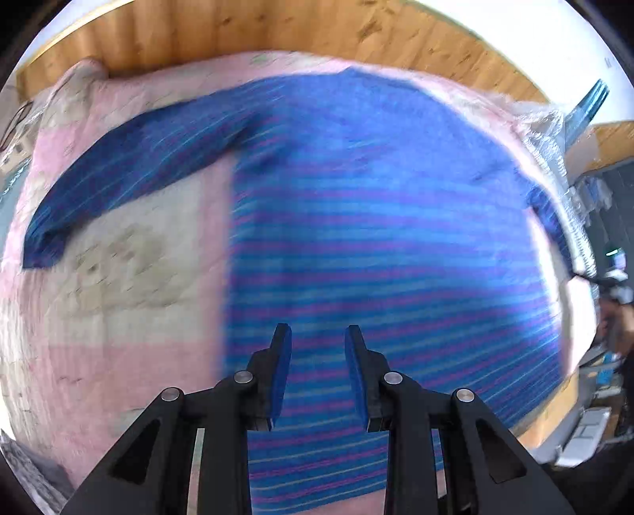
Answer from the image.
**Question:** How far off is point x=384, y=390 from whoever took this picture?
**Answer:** It's about 0.076 m away.

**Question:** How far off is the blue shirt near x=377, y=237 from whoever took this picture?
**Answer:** It's about 0.279 m away.

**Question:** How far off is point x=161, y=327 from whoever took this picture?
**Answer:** It's about 0.218 m away.

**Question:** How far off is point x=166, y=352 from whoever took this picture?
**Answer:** It's about 0.210 m away.

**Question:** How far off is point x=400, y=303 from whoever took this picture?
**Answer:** It's about 0.257 m away.

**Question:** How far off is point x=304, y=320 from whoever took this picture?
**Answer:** It's about 0.238 m away.

